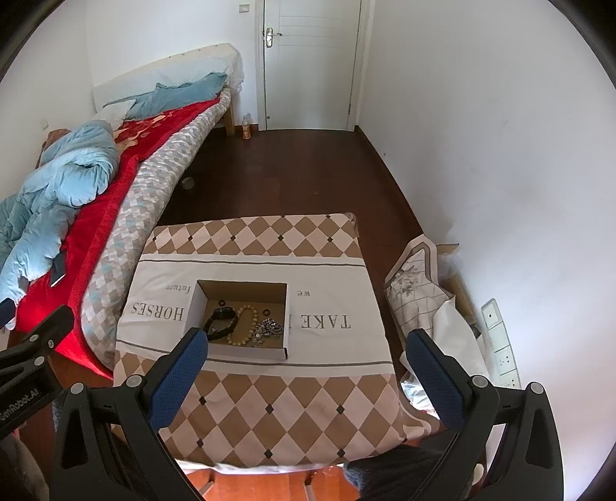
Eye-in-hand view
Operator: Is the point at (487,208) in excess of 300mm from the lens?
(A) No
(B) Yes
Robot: B
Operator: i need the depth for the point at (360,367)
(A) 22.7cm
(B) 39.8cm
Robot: B
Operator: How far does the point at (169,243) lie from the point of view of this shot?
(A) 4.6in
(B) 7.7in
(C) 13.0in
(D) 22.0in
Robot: D
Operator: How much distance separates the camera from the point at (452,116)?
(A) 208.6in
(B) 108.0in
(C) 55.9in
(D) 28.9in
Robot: D
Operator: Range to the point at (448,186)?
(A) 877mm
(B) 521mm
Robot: A
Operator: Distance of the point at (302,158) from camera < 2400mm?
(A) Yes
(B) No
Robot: A
